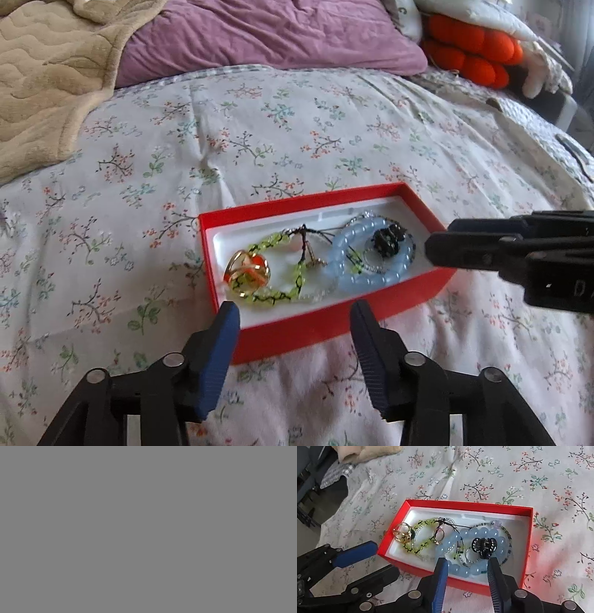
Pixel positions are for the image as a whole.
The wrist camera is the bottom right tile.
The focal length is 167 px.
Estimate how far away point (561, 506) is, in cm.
21.3
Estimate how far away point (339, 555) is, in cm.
14.0
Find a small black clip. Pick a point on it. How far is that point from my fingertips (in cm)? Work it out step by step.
Where the fingertips would meet: at (470, 566), depth: about 12.9 cm
Small black clip: at (484, 545), depth: about 16.9 cm
Ahead = object depth - fingertip depth = 16.9 - 12.9 = 4.0 cm
Right of the fingertips: about 1.5 cm
Down from the fingertips: about -1.2 cm
Straight-line distance = sqrt(ahead^2 + right^2 + down^2) = sqrt(4.0^2 + 1.5^2 + (-1.2)^2) = 4.4 cm
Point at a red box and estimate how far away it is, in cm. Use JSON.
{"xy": [463, 507], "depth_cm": 20.8}
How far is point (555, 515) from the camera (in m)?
0.21
